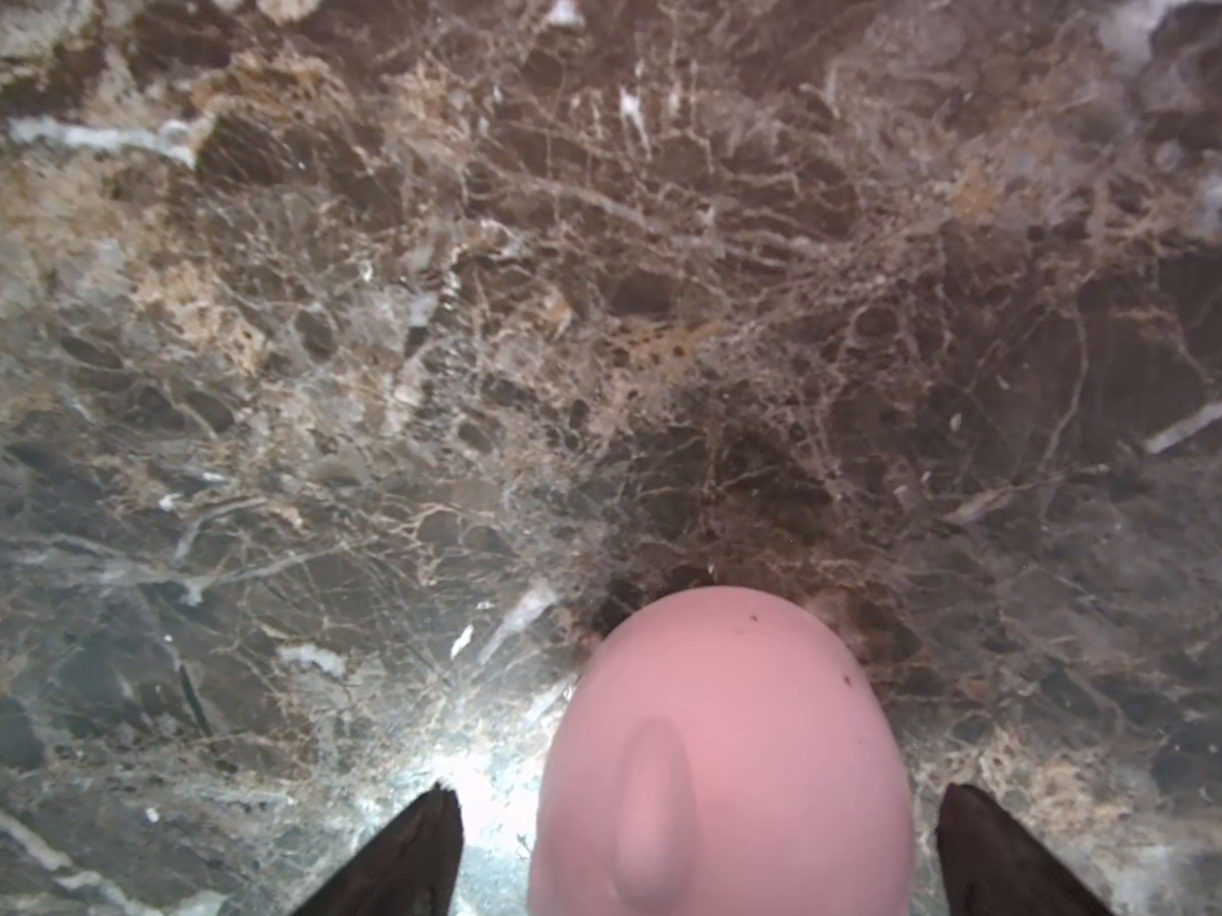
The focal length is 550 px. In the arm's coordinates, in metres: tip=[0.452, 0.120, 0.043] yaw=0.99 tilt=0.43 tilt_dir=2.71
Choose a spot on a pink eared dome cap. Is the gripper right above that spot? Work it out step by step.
Pink eared dome cap: at (719, 790)
Going straight down, the gripper lands at: (693, 818)
Error right in the image ≈ 0.005 m
Error up in the image ≈ 0.016 m
Image right, in the arm's axes = (cos(yaw), sin(yaw)) = (cos(0.99), sin(0.99)) = (0.549, 0.836)
Image up, in the arm's axes = (-sin(yaw), cos(yaw)) = (-0.836, 0.549)
Move = error right * image right + error up * image up = 0.005 * (0.549, 0.836) + 0.016 * (-0.836, 0.549) = (-0.011, 0.013) m
New position = tip + move = (0.452, 0.120) + (-0.011, 0.013) = (0.441, 0.133) m
Length of the move = sqrt((-0.011)^2 + 0.013^2) = 0.017 m
Lined up (within 0.02 m)? 0.017 < 0.02, so yes
